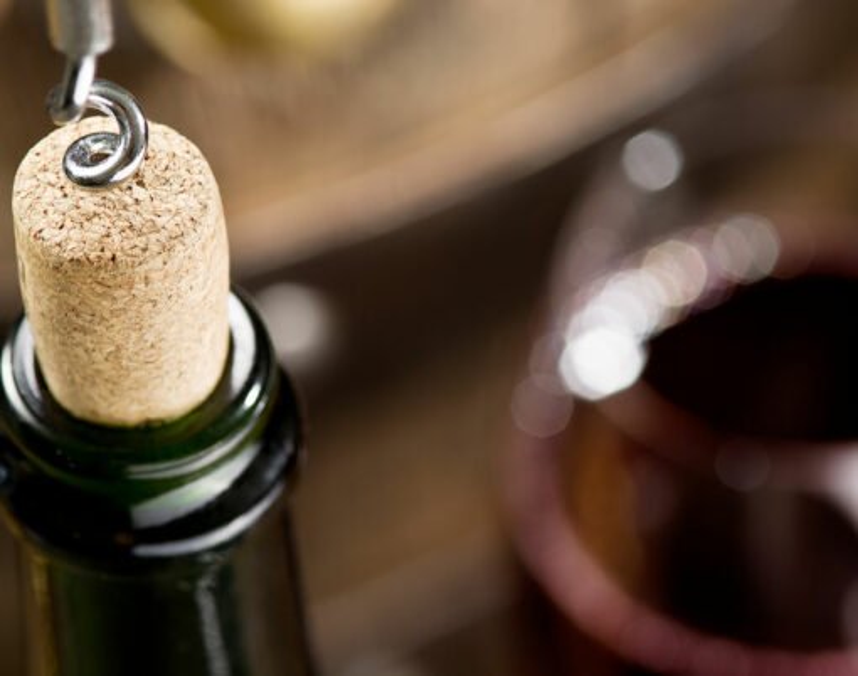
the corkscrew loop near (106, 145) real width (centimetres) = 1.0
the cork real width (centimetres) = 2.3
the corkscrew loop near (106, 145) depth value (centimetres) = 26.0
